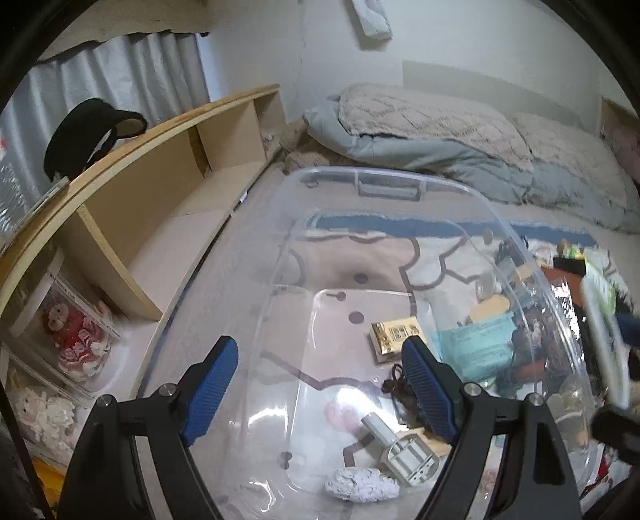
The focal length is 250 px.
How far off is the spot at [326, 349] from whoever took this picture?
That's 343 mm.
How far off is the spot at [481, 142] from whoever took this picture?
That's 560 mm.
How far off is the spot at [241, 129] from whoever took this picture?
That's 739 mm.
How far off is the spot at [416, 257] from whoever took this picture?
That's 450 mm.
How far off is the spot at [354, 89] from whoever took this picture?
That's 718 mm.
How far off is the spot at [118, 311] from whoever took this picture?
That's 372 mm.
